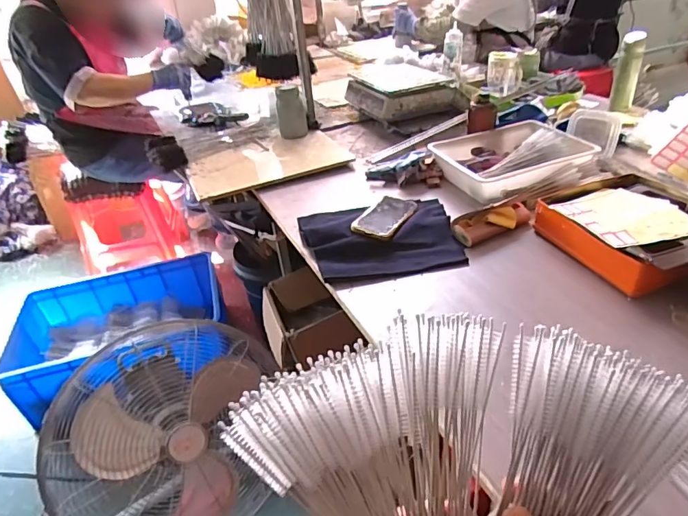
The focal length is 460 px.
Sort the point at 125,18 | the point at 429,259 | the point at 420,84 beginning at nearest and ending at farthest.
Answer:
the point at 429,259
the point at 420,84
the point at 125,18

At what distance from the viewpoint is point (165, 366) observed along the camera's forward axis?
1061mm

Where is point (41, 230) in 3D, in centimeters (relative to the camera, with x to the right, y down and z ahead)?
(-123.4, -11.2, 202.8)

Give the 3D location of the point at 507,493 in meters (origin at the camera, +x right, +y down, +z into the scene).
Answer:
(0.098, 0.140, 0.268)

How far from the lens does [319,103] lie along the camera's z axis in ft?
4.970

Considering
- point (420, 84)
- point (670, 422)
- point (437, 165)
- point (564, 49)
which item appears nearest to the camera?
point (670, 422)

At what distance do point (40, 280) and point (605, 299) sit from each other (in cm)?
201.7

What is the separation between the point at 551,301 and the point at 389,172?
1.574 feet

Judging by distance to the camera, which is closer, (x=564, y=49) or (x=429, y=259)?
(x=429, y=259)

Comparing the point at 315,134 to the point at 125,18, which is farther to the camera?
the point at 125,18

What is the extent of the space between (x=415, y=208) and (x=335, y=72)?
1.091 m

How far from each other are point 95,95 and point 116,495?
104.0 centimetres

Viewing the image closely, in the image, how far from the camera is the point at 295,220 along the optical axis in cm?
95.8

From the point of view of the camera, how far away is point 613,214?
2.523 ft

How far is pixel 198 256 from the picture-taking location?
67.07 inches

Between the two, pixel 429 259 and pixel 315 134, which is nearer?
pixel 429 259

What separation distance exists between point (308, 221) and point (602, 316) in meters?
0.554

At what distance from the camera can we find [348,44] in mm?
2148

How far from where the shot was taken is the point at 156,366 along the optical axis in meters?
1.051

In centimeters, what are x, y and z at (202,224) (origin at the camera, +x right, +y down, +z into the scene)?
(-62.5, -15.0, 214.3)

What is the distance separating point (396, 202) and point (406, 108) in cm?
44.5

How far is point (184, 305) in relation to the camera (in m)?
1.662

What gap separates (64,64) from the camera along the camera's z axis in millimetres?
1303
